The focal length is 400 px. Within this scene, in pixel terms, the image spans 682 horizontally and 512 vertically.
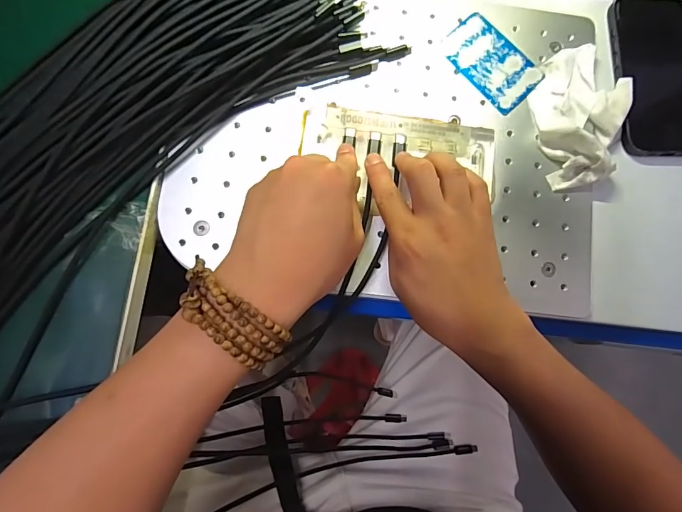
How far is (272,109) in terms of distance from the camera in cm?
32.8

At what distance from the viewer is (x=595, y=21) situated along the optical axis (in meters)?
0.343

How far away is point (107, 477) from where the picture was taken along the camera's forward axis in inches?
7.64

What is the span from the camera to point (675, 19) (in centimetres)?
33.8

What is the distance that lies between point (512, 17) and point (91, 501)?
1.468 feet

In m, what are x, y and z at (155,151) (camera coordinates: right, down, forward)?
(-0.140, -0.080, 0.316)

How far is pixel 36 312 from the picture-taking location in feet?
0.973

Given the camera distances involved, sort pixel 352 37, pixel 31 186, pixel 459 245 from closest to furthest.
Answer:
pixel 459 245
pixel 31 186
pixel 352 37

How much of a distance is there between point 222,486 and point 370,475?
15.8 centimetres

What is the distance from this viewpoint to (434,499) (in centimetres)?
42.7

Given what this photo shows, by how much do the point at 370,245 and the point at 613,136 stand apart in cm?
22.6

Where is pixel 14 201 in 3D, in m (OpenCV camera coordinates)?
(-0.223, -0.038, 0.293)

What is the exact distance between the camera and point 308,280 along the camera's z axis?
8.81 inches

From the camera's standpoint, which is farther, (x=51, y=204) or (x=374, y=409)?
(x=374, y=409)

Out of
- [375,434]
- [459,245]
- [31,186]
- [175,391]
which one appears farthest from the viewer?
[375,434]

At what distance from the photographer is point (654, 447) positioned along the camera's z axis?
0.886ft

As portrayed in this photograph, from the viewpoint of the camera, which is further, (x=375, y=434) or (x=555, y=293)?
(x=375, y=434)

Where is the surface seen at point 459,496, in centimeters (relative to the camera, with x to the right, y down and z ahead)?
(13.3, 26.6, 43.3)

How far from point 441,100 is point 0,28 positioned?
724mm

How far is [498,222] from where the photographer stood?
31.4 centimetres

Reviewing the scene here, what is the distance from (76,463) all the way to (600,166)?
385mm

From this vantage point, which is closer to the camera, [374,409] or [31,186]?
[31,186]

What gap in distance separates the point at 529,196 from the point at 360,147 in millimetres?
145
